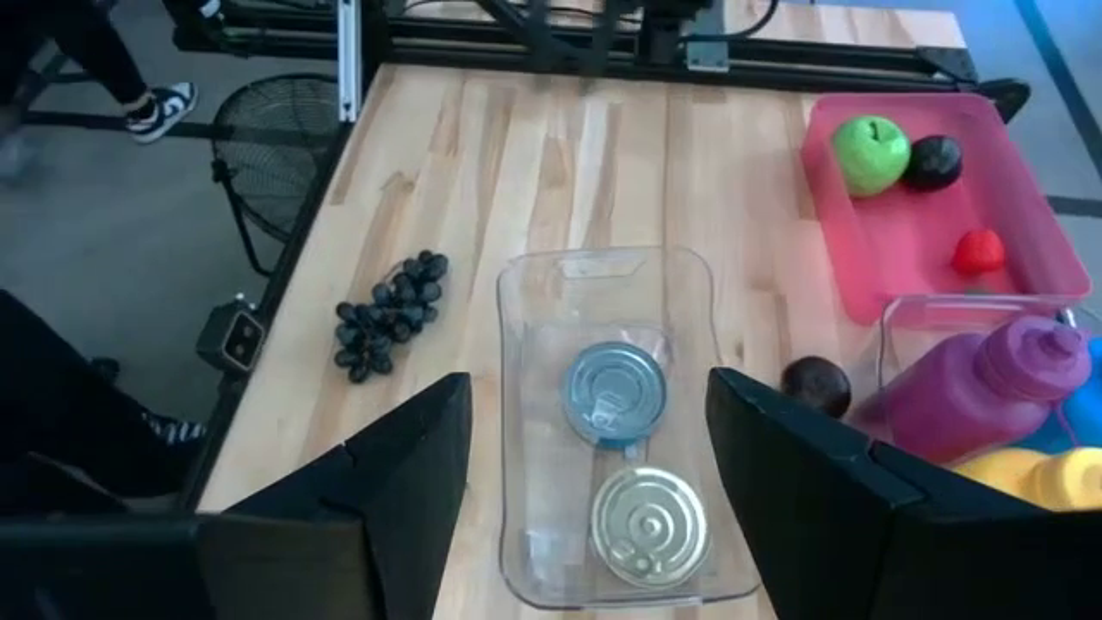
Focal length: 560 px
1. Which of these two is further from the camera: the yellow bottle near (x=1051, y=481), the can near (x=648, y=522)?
The can
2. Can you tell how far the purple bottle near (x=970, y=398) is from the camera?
34.7cm
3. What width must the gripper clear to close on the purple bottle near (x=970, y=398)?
7.1cm
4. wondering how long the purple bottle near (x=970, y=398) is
12.8cm
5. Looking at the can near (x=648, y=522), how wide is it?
8.2cm
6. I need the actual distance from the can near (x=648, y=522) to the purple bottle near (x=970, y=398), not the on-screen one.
22.3cm
